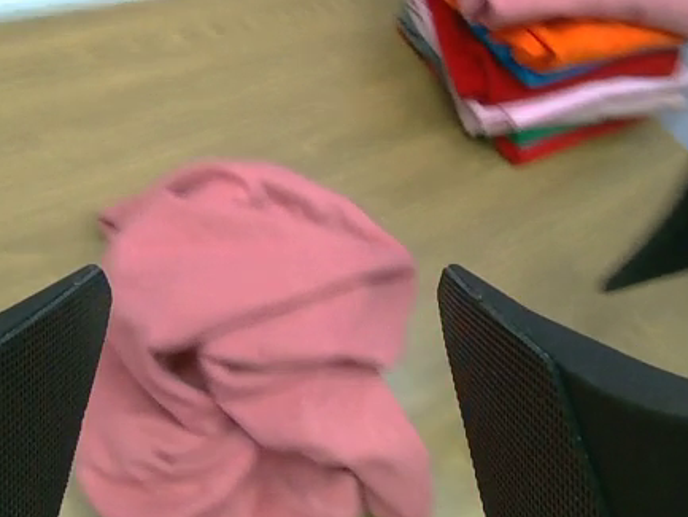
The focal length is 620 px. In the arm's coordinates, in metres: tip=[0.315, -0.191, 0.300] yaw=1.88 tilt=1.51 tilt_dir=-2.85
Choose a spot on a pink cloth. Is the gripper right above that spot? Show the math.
Pink cloth: pixel (245, 431)
Spot straight below the gripper: (165, 497)
Offset right in the image ≈ 0.043 m
Offset up in the image ≈ 0.038 m
Image right, in the arm's axes = (cos(yaw), sin(yaw)) = (cos(1.88), sin(1.88)) = (-0.304, 0.953)
Image up, in the arm's axes = (-sin(yaw), cos(yaw)) = (-0.953, -0.304)
Move = offset right * image right + offset up * image up = 0.043 * (-0.304, 0.953) + 0.038 * (-0.953, -0.304) = (-0.049, 0.029) m
Target = tip + move = (0.315, -0.191) + (-0.049, 0.029) = (0.266, -0.162) m
Distance to move = sqrt((-0.049)^2 + 0.029^2) = 0.057 m
Lined up (within 0.02 m)? 0.057 >= 0.02, so no
